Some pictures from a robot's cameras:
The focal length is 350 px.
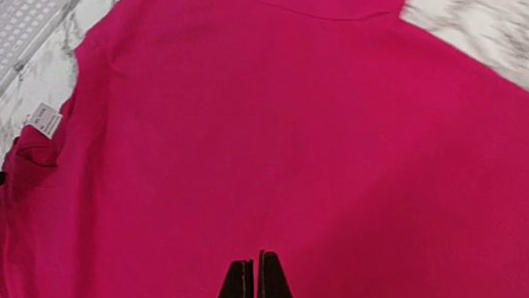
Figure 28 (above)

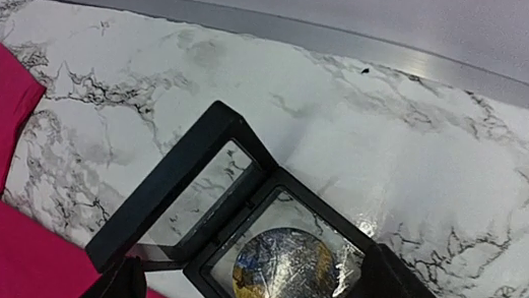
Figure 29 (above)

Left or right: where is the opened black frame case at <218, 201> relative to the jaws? Left
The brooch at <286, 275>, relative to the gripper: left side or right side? Right
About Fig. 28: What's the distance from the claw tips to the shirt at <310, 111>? 13.2 centimetres
